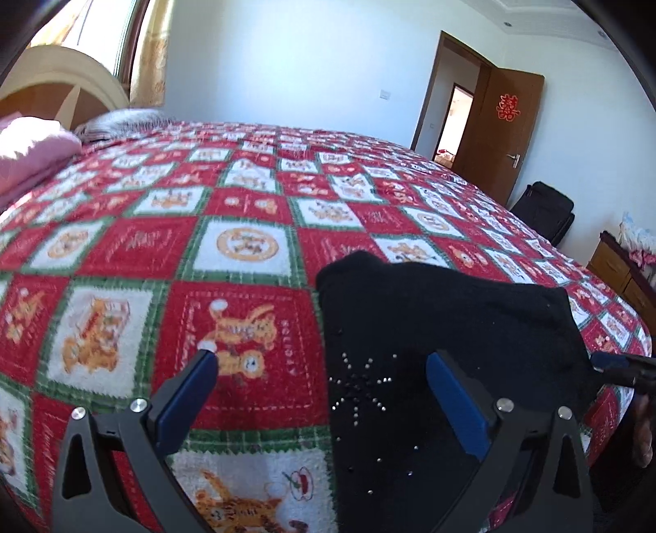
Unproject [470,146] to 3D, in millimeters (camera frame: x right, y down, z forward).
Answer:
(1766, -1575, 2276)

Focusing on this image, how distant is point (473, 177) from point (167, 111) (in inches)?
126.57

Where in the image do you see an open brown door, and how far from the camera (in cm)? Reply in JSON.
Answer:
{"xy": [496, 131], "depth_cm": 183.2}

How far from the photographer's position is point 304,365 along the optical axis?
5.14 inches

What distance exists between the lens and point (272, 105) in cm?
177.6

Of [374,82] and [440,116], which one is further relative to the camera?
[440,116]

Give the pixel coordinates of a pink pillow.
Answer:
[28,151]

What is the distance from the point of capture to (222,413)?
0.10m

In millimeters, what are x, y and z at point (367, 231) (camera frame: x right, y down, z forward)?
(54, -55, 281)

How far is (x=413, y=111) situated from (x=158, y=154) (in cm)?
247.2

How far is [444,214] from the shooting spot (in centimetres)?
40.1

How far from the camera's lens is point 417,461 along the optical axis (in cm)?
8.9

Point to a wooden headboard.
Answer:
(62, 82)

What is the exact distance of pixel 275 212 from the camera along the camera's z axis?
0.27 meters

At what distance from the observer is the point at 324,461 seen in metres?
0.10

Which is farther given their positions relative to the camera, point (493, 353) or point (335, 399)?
point (493, 353)

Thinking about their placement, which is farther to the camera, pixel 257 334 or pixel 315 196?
pixel 315 196

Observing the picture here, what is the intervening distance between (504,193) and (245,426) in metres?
2.78

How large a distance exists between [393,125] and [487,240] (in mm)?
2280

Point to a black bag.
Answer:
[545, 209]

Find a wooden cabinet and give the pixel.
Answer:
(623, 274)

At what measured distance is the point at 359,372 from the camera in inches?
4.86
